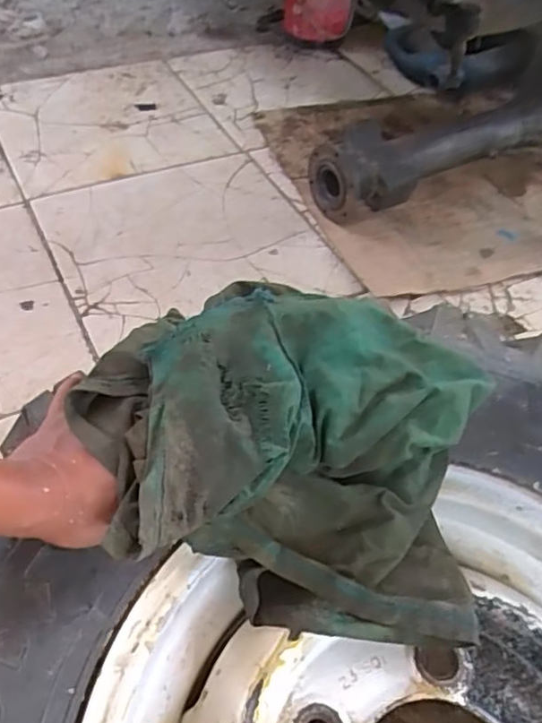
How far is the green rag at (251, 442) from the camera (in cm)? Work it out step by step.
Opposite edges: (68, 396), (489, 393)
Real span ≈ 31.1 cm
Span in pixels = √((489 - 68)² + (396 - 393)²) = 421 px
Focal length ≈ 600 px
Distance from the camera = focal length · real span / span in pixels = 600 · 31.1 / 421 = 44.3 cm
